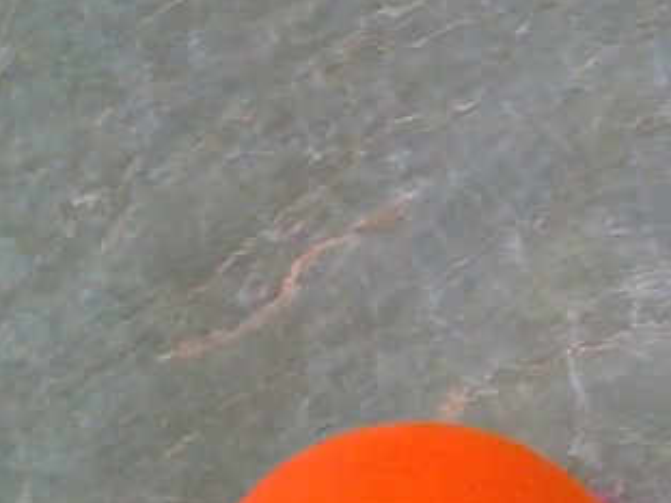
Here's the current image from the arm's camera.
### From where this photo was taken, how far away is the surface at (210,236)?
48.2 cm

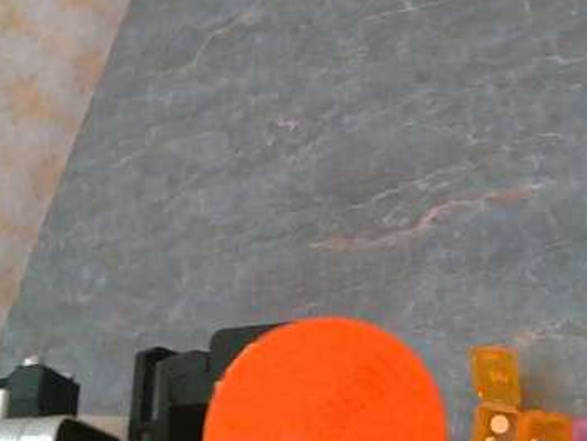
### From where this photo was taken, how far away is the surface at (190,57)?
68.8 cm

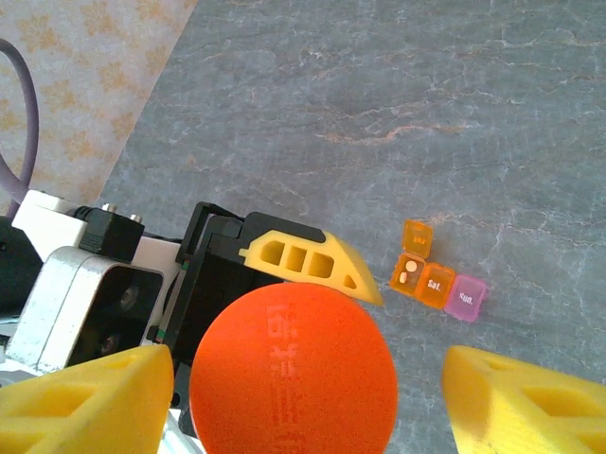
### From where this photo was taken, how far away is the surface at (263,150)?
51.2 cm

